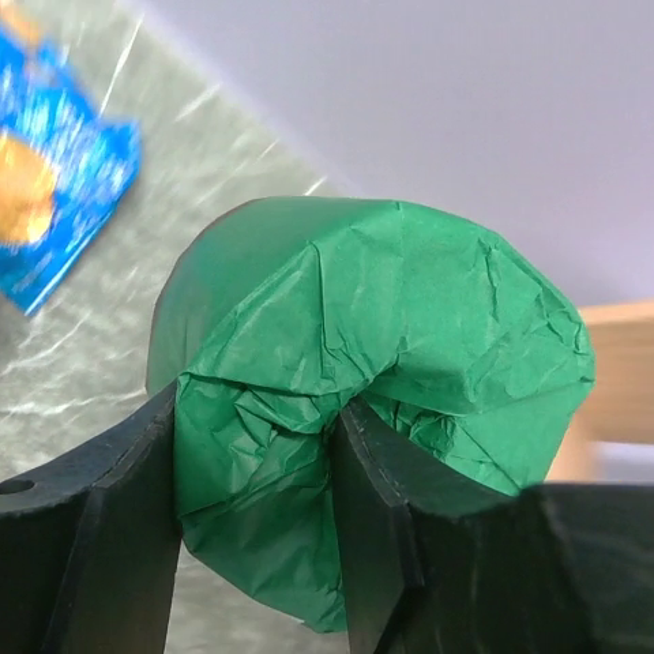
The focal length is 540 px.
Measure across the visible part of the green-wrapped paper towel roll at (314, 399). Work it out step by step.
Actual size ≈ 9.9 cm
Edges: (177, 502), (514, 249)
Size in pixels = √((514 - 177)² + (502 - 249)²) = 421 px
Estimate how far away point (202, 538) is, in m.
0.120
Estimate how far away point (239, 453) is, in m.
0.115
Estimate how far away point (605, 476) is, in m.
0.576
